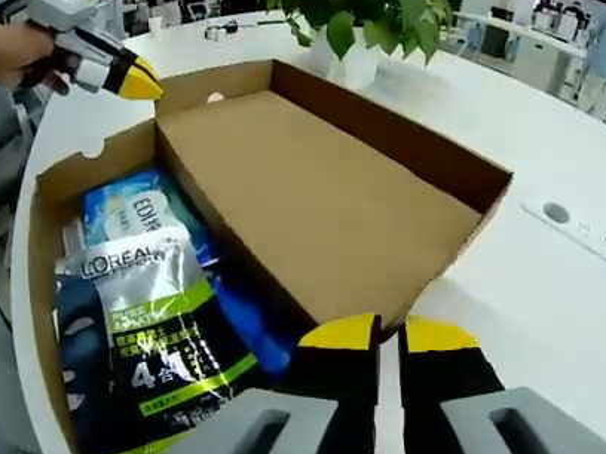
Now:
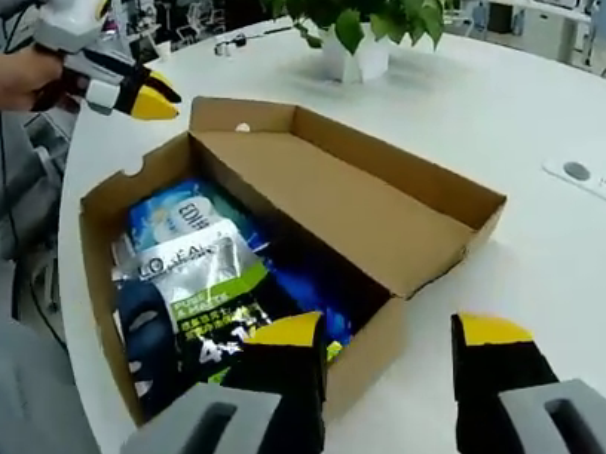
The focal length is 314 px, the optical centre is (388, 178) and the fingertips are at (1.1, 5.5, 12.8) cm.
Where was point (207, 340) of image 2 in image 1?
[141, 361]
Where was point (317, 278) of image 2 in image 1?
[263, 308]
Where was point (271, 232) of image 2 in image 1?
[221, 247]
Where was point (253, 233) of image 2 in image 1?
[203, 245]
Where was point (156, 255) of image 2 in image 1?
[101, 254]
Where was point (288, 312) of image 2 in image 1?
[229, 344]
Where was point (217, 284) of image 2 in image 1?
[159, 298]
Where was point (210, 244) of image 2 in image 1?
[158, 249]
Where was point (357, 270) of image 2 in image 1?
[298, 307]
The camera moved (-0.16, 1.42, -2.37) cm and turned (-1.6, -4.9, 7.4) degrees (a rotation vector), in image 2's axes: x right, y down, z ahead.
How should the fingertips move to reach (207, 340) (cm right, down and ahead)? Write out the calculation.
In image 1: (141, 361)
Lens distortion: too large to triangulate
Estimated depth ≈ 13.8 cm
Right of the camera ≈ -10.2 cm
Down from the camera ≈ 9.1 cm
From the fingertips = (right, down, depth) − fingertips = (-10.2, 9.1, 13.8) − (1.1, 5.5, 12.8) = (-11.3, 3.6, 1.0) cm
Between the fingers? no
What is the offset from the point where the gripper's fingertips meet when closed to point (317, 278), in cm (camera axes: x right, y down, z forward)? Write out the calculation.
In image 1: (263, 308)
Lens distortion: too large to triangulate
Estimated depth ≈ 19.3 cm
Right of the camera ≈ -4.6 cm
Down from the camera ≈ 6.5 cm
From the fingertips = (right, down, depth) − fingertips = (-4.6, 6.5, 19.3) − (1.1, 5.5, 12.8) = (-5.7, 1.0, 6.5) cm
Between the fingers? no
